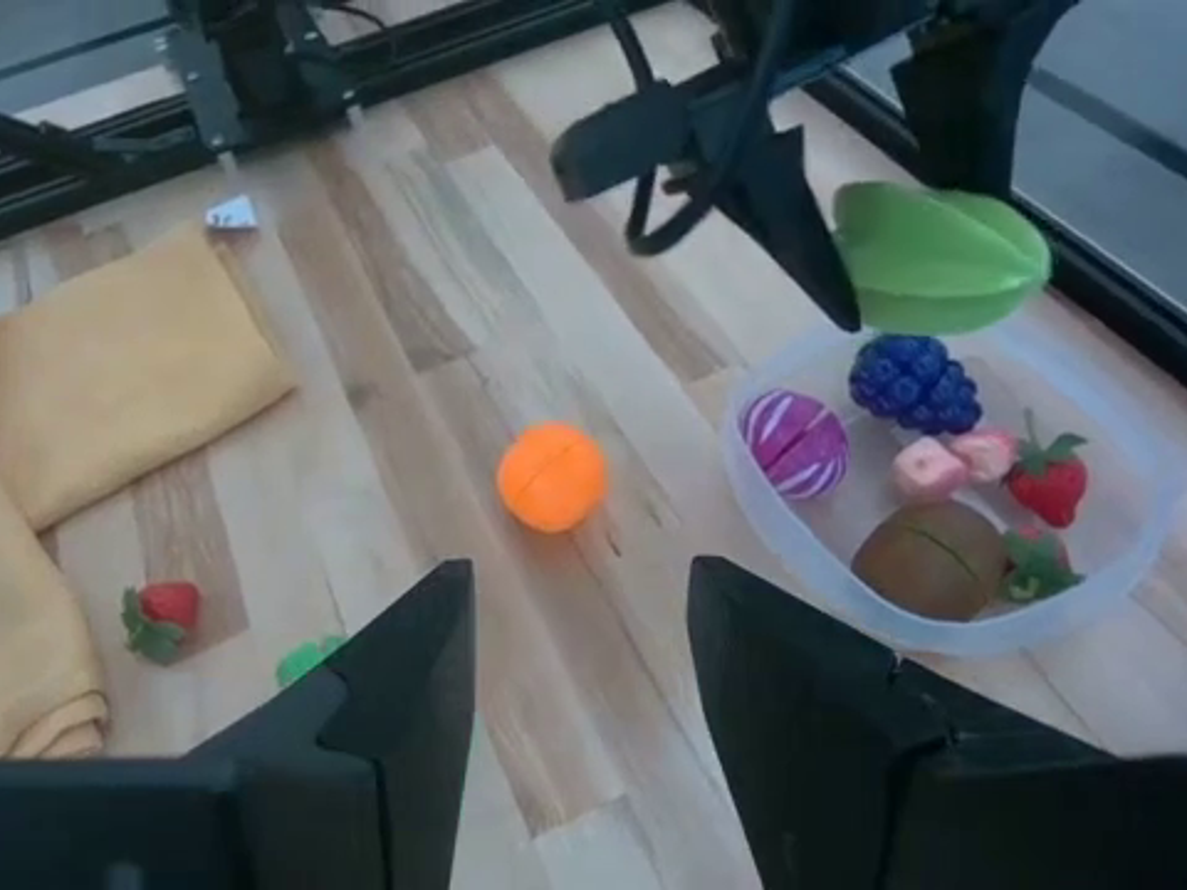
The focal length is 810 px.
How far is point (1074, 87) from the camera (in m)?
1.932
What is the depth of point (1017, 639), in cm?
31.3
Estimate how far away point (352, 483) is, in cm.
44.5
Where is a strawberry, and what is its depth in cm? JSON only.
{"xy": [161, 609], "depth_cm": 38.3}
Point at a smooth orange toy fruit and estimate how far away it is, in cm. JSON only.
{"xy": [550, 480], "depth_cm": 37.9}
